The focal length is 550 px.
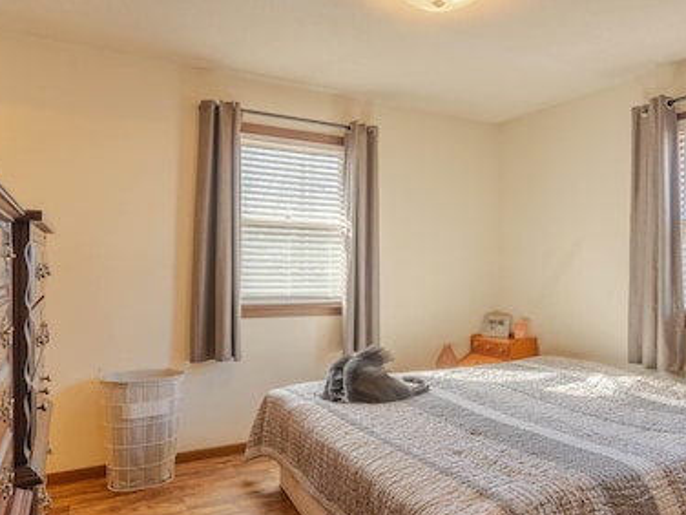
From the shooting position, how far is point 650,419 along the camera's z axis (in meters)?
2.17

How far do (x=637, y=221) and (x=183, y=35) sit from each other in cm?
286

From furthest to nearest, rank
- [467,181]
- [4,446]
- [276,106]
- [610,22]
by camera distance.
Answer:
[467,181]
[276,106]
[610,22]
[4,446]

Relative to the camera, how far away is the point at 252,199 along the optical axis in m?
3.87

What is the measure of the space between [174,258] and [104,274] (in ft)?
1.31

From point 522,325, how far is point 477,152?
5.01 feet

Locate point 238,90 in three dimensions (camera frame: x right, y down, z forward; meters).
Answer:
(-0.66, -1.07, 3.80)

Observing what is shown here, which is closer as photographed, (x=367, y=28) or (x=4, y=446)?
(x=4, y=446)

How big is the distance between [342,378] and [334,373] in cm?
8

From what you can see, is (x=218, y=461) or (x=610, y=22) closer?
(x=610, y=22)

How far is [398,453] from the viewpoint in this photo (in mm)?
1927

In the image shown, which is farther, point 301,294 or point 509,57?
point 301,294

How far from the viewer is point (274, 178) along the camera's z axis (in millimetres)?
3928

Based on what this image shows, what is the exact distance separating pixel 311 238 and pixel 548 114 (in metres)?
2.06

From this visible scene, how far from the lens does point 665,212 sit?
3096 mm

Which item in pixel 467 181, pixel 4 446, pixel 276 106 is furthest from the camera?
pixel 467 181

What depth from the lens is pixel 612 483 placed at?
5.11 ft

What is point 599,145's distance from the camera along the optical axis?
375 centimetres

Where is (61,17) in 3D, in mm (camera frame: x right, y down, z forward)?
(-1397, -1195, 3091)

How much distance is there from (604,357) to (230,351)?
252 centimetres

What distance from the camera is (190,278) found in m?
3.67

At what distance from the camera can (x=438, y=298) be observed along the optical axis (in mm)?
4450

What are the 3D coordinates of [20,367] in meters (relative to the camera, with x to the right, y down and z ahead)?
(-0.82, 0.29, 1.52)
